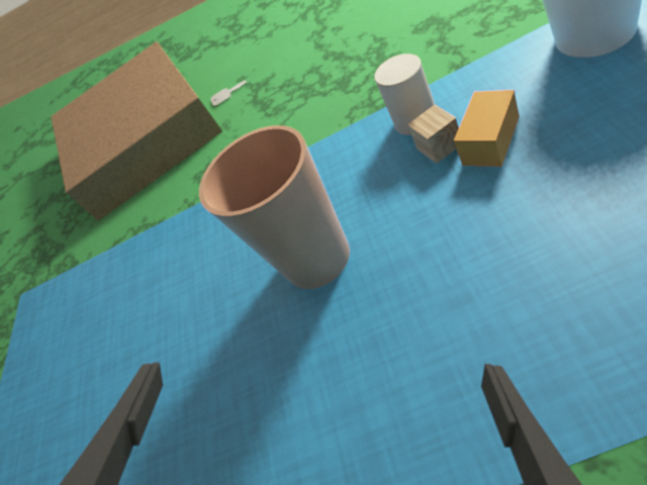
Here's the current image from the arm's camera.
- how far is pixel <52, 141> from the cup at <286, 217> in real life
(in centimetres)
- Estimated: 55.9 centimetres.
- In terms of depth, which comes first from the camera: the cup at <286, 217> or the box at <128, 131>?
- The closer one is the cup.
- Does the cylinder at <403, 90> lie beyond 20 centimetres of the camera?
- Yes.
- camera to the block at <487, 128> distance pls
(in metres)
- About 0.377 metres.
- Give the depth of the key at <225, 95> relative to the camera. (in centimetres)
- The depth is 61.0 centimetres.
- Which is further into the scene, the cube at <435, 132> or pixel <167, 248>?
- Pixel <167, 248> is further.
